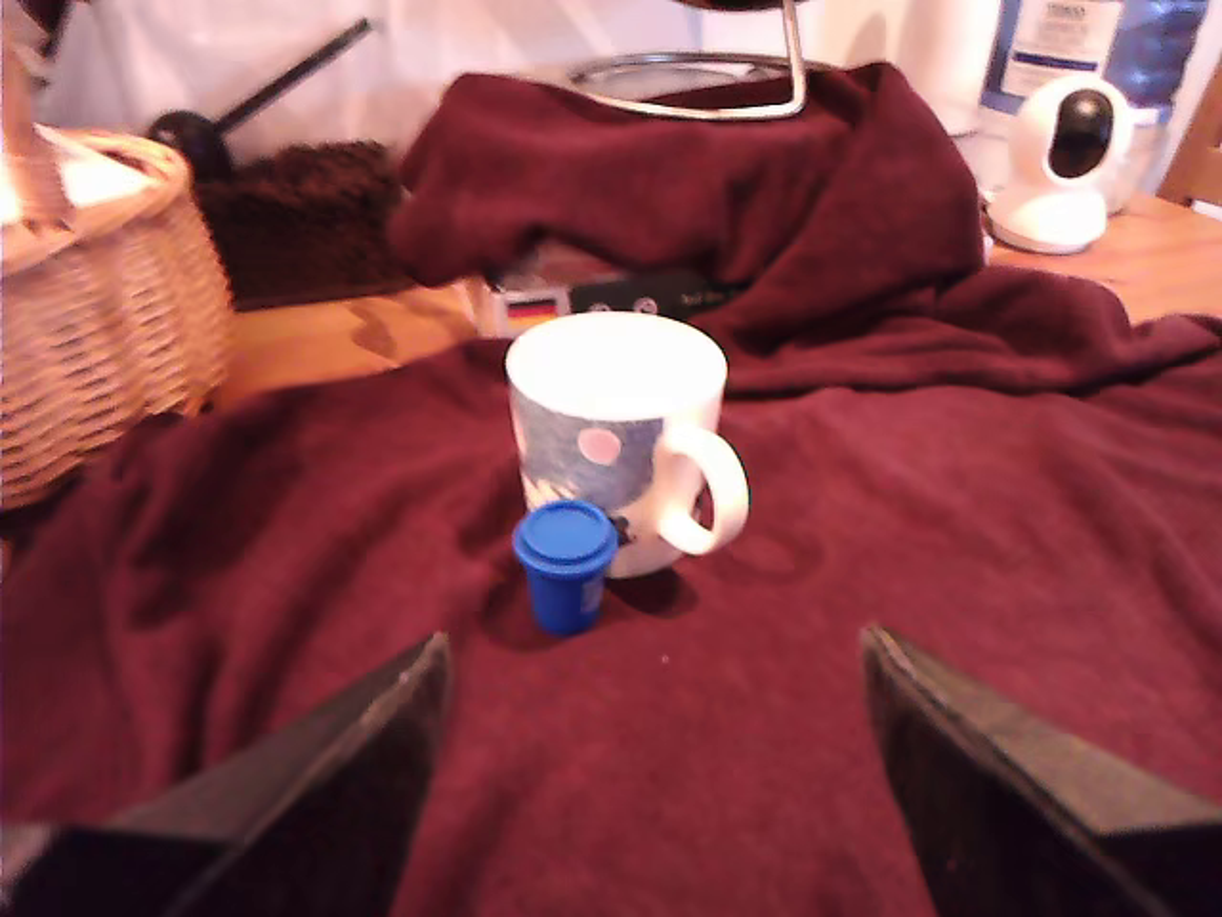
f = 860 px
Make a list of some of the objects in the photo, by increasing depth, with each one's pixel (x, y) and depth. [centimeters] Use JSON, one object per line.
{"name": "small blue container", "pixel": [566, 549], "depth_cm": 29.5}
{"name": "white mug", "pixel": [617, 411], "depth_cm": 30.0}
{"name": "wicker basket", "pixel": [115, 314], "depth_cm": 35.5}
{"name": "dark red cloth", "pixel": [1007, 474], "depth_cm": 40.4}
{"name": "black stick", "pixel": [243, 111], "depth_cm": 52.5}
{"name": "brown furry object", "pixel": [296, 224], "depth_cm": 52.6}
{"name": "white security camera", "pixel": [1072, 134], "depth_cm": 61.1}

